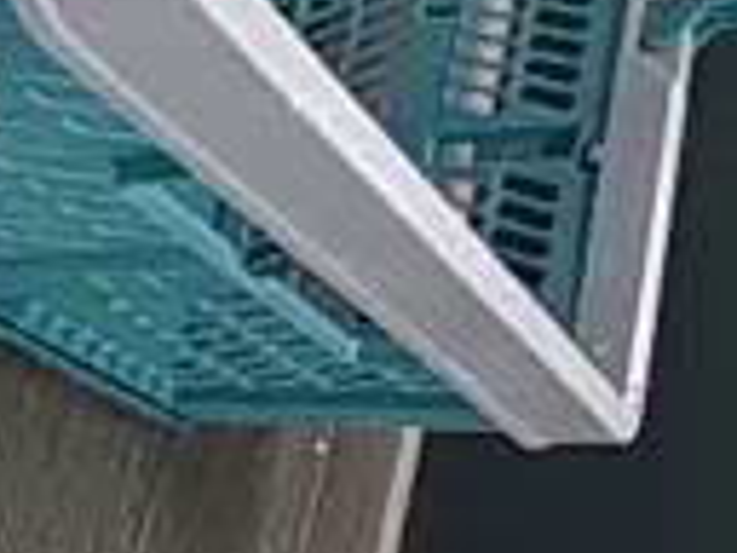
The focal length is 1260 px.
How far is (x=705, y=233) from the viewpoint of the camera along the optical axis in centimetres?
44.9

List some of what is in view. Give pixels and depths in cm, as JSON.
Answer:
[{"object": "basket", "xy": [331, 169], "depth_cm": 14.6}]

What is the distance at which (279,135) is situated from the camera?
0.139m

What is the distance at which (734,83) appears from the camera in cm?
47.4

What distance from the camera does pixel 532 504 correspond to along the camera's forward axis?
16.99 inches

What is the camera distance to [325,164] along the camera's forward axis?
5.67 inches
